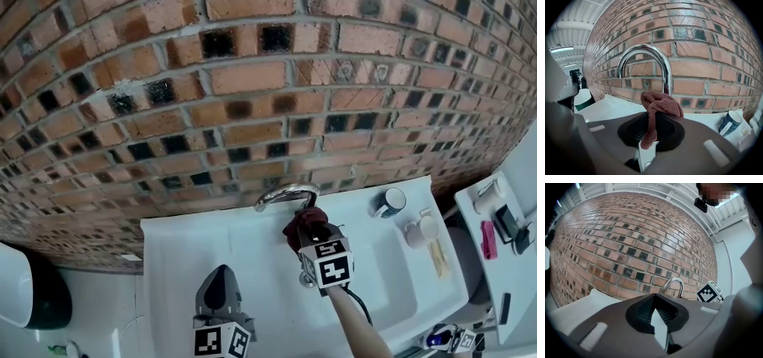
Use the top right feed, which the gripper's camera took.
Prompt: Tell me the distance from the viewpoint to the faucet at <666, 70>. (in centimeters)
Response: 9.4 cm

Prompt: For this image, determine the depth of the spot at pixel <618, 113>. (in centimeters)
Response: 22.9 cm

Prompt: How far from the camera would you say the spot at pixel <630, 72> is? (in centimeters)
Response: 22.0 cm

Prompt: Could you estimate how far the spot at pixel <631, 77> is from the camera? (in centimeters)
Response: 22.7 cm

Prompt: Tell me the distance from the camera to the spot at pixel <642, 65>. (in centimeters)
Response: 19.1 cm

